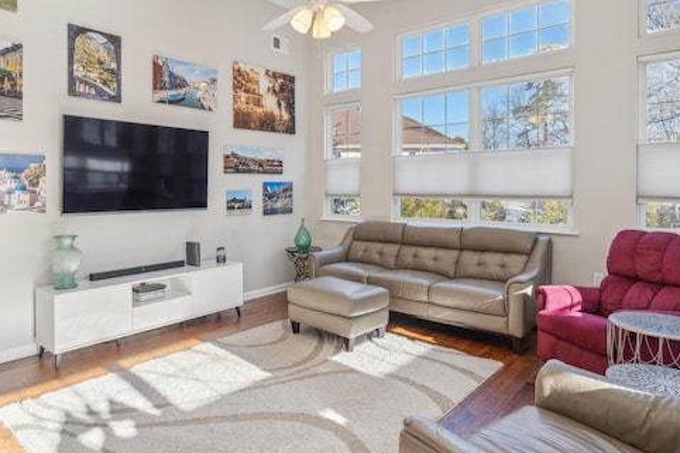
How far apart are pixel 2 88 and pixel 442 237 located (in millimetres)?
4236

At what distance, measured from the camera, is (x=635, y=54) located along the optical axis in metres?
3.94

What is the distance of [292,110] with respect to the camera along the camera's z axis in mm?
5840

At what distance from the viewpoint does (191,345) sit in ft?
12.4

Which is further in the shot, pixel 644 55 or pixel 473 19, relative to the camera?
pixel 473 19

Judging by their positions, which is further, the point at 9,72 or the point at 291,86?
the point at 291,86

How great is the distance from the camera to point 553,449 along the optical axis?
1619 millimetres

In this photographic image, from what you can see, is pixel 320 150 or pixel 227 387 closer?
pixel 227 387

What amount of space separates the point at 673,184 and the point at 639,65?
105cm

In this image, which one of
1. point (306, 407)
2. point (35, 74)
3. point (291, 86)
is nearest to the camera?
point (306, 407)

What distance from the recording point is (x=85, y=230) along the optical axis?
383 cm

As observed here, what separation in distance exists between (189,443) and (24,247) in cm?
232

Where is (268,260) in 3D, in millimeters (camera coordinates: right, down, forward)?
(-929, 431, 5635)

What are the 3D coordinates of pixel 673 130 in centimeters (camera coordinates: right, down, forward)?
(277, -81, 389)

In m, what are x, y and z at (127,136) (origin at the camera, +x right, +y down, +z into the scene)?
(-2.00, -0.85, 3.96)

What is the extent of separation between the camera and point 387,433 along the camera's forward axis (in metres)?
2.52

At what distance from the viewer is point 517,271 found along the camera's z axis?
14.1ft

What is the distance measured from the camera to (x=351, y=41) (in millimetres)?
5696

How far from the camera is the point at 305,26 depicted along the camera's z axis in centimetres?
309

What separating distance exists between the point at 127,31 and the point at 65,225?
1913mm

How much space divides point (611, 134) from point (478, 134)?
1.21 meters

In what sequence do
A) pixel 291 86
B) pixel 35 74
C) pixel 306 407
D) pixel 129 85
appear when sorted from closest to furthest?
1. pixel 306 407
2. pixel 35 74
3. pixel 129 85
4. pixel 291 86

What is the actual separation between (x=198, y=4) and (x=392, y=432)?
4500 mm
